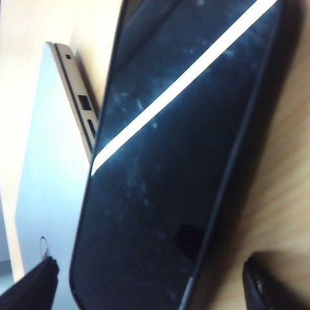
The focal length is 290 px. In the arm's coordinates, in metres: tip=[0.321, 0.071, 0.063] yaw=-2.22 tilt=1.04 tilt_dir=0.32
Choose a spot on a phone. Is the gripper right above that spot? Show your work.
Phone: pixel (182, 149)
Where the gripper would land: (180, 260)
Offset right in the image ≈ 0.000 m
Offset up in the image ≈ 0.039 m
Image right, in the arm's axes = (cos(yaw), sin(yaw)) = (cos(-2.22), sin(-2.22)) = (-0.605, -0.797)
Image up, in the arm's axes = (-sin(yaw), cos(yaw)) = (0.797, -0.605)
Move = offset right × image right + offset up × image up = 0.000 × (-0.605, -0.797) + 0.039 × (0.797, -0.605) = (0.031, -0.024) m
New position = tip + move = (0.321, 0.071) + (0.031, -0.024) = (0.352, 0.047) m
Length of the move = √(0.031² + (-0.024)²) = 0.039 m
Lined up (within 0.02 m)? 0.039 ≥ 0.02, so no
